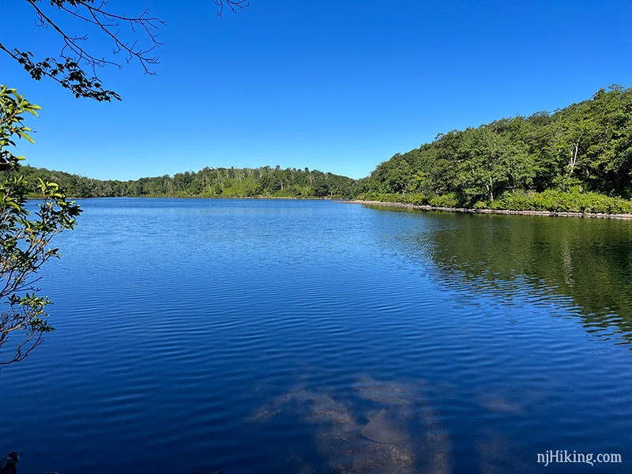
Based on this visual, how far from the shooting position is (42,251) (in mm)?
6098

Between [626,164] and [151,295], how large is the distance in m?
71.7

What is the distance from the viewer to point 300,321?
13570 millimetres

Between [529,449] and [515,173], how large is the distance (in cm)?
7872

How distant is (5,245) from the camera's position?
547 cm

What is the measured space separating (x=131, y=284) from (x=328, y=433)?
15.0m

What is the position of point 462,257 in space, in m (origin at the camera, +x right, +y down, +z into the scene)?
(9.86, 1.36, 26.88)

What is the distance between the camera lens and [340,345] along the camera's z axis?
11.4 m

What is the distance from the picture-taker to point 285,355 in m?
10.6

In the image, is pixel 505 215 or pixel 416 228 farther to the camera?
pixel 505 215

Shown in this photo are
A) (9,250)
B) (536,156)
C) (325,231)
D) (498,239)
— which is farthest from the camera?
(536,156)

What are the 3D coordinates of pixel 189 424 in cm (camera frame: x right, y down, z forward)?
(-233, 347, 739)

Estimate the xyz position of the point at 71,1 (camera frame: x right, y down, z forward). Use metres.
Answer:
(-3.07, -2.96, 5.01)

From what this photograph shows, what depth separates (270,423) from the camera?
745cm

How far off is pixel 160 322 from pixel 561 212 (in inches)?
2692

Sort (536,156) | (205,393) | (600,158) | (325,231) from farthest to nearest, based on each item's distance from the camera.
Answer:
(536,156), (600,158), (325,231), (205,393)

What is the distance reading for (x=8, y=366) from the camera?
10.0m

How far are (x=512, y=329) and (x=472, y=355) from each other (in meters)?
2.89

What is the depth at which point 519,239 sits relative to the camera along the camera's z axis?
3481cm

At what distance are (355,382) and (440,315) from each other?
6368 mm

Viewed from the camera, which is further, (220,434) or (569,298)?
(569,298)

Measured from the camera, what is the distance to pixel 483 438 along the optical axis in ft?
22.9

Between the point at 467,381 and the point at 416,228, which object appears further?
the point at 416,228
